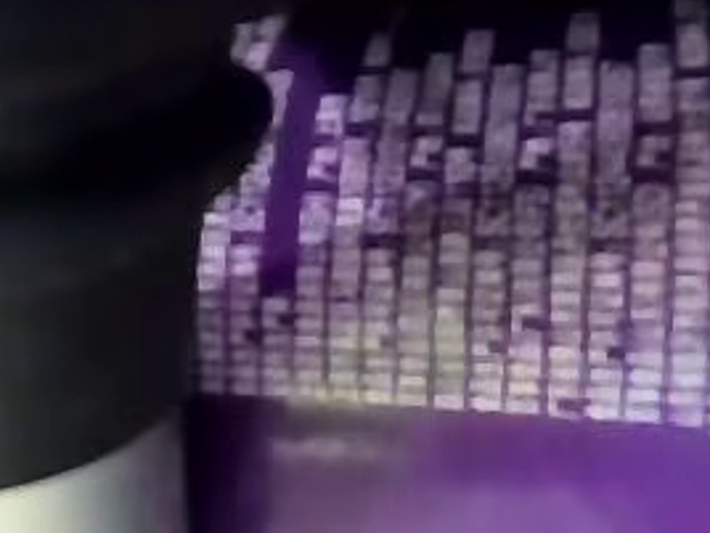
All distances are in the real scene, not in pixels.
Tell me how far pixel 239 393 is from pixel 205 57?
34 mm

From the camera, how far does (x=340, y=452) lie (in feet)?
0.26

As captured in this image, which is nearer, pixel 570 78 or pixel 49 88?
pixel 49 88

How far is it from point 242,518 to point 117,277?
3.4 cm

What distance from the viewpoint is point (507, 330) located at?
7.4cm

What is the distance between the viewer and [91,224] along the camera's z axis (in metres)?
0.05

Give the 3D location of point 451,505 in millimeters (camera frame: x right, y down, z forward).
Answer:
(9, 23, 77)

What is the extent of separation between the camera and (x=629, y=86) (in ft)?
0.26

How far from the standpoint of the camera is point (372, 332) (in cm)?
7.6

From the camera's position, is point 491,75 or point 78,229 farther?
point 491,75

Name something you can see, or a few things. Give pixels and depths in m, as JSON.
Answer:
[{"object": "purple chips can", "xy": [623, 298], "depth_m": 0.072}]

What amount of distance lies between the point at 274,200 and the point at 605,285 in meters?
0.03

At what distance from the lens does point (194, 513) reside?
0.08m

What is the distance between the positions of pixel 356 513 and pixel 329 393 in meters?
0.01

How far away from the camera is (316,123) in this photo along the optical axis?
0.08m

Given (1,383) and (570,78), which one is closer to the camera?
(1,383)

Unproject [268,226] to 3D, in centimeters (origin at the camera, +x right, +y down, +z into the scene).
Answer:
(-0.8, -0.4, 7.8)

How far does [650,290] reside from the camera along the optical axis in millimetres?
72
